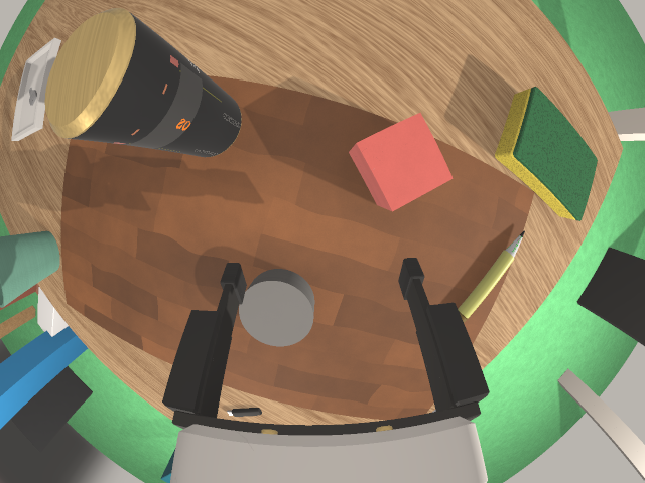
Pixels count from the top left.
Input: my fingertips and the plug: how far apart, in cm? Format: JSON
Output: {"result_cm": 21.4}
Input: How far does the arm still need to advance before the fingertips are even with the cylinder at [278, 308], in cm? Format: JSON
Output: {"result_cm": 1.4}
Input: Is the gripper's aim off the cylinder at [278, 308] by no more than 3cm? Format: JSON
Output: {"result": false}
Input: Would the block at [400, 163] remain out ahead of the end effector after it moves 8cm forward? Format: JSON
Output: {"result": false}
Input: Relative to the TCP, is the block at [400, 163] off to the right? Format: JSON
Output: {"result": true}
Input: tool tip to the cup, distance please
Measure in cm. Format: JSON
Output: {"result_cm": 32.0}
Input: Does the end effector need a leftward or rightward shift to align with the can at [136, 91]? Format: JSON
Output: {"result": "left"}
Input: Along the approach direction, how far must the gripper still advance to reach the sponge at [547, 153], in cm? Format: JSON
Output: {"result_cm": 5.8}
